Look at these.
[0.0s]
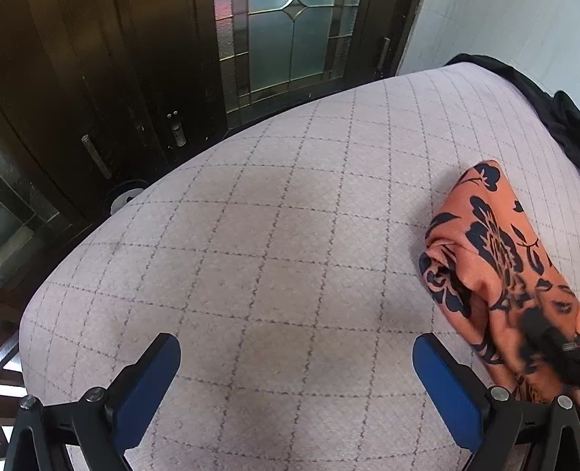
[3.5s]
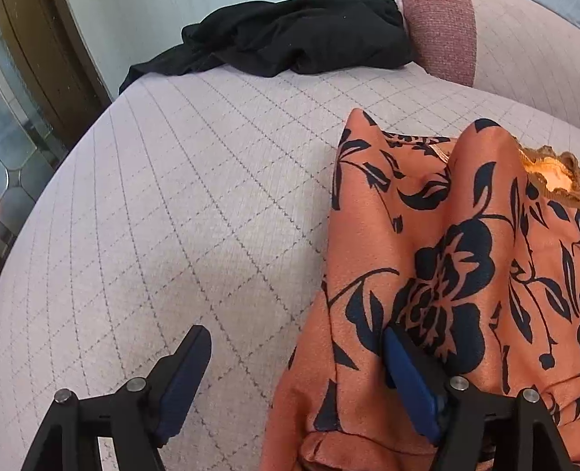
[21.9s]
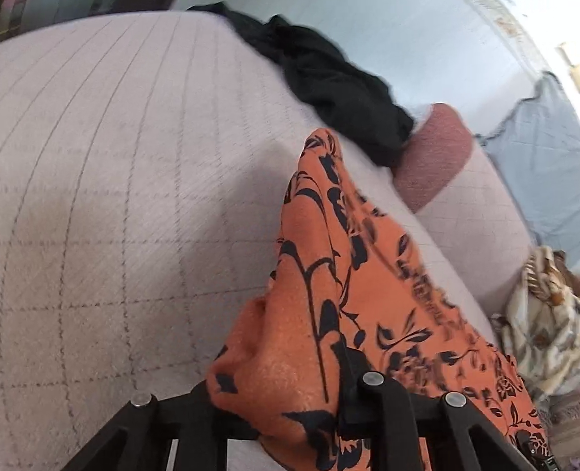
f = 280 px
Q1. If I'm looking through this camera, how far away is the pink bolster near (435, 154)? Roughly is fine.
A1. 47 centimetres

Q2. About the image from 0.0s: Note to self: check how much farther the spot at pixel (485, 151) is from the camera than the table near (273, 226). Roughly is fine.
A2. 6 centimetres

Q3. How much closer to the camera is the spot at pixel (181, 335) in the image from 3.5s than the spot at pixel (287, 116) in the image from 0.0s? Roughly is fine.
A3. 9 centimetres

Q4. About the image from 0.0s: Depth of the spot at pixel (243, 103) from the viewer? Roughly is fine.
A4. 54 centimetres

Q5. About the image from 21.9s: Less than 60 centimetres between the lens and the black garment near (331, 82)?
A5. yes

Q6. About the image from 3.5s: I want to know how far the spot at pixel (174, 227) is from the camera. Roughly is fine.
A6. 19 centimetres

